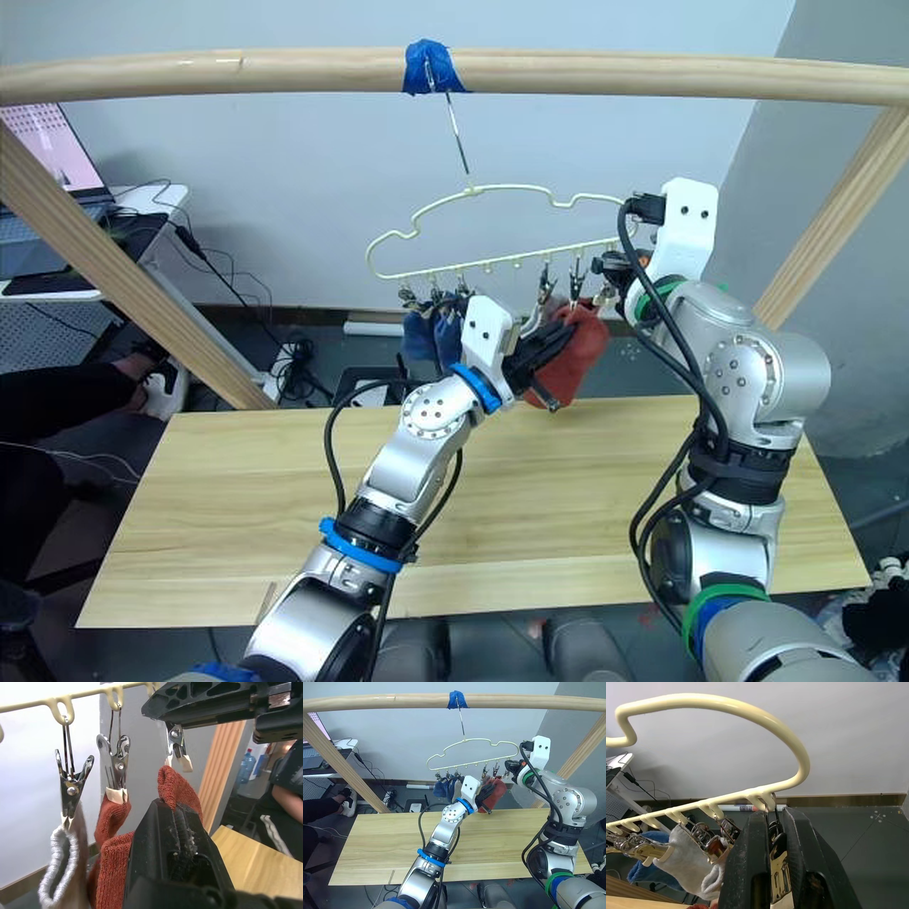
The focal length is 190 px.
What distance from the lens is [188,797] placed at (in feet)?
0.364

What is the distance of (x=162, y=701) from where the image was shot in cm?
12.1

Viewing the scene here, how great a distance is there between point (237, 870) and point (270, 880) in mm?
56

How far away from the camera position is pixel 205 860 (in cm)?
6.2

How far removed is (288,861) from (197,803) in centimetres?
37.1

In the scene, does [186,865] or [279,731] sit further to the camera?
[279,731]

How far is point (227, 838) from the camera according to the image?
1.482 ft

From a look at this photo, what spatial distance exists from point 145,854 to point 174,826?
15 millimetres

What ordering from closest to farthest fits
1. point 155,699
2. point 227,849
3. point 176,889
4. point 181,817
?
point 176,889, point 181,817, point 155,699, point 227,849

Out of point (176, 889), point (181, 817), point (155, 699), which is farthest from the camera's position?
point (155, 699)

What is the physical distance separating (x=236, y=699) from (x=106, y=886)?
0.114 metres

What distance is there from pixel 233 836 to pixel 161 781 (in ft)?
1.386

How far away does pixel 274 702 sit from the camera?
0.089 meters

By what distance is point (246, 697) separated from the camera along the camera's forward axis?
9.4 cm

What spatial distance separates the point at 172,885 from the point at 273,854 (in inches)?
17.08

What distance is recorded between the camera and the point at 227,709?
102 millimetres

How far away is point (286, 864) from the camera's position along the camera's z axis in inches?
14.18

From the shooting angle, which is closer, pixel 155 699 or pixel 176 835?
pixel 176 835

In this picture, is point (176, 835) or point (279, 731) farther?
point (279, 731)

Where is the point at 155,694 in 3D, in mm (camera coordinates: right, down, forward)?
(4, -68, 125)

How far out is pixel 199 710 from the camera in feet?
0.360

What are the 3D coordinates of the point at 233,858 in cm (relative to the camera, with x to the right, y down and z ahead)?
(18.0, 13.6, 39.5)

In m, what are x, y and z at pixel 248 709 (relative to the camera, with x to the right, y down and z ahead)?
(0.053, -0.046, 0.098)
